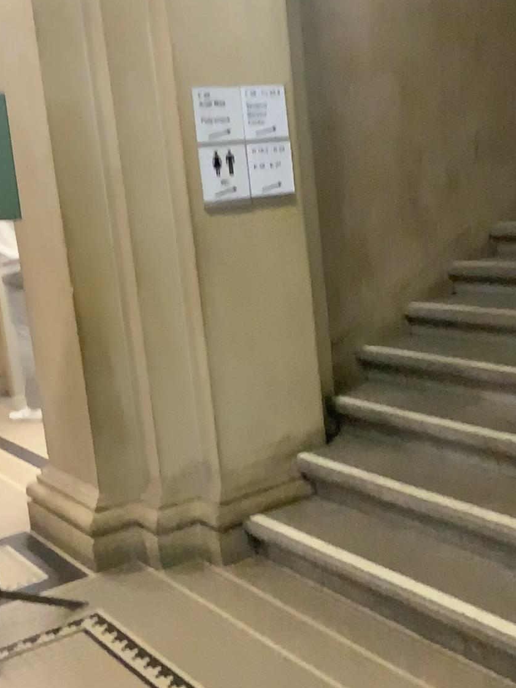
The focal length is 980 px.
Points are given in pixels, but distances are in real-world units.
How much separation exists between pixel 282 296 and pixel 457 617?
5.35 feet

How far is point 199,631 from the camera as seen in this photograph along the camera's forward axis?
3294 mm

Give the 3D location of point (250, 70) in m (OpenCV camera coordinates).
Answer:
(-0.03, -1.06, 3.81)

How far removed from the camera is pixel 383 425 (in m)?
4.11

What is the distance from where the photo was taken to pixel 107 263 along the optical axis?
3858 mm

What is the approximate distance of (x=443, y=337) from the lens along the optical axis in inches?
176

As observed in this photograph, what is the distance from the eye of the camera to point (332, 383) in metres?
4.47

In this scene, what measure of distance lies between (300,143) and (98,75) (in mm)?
953

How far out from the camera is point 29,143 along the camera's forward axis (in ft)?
12.6

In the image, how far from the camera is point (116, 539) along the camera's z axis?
396cm

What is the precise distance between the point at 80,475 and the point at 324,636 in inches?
54.0

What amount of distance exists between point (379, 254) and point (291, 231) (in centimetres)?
73

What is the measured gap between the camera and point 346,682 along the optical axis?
287cm

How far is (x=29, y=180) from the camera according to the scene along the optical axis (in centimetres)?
388

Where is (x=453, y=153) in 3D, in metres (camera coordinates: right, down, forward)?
(0.99, -0.97, 4.94)

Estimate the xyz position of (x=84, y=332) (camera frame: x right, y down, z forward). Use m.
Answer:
(-0.69, -0.05, 3.95)
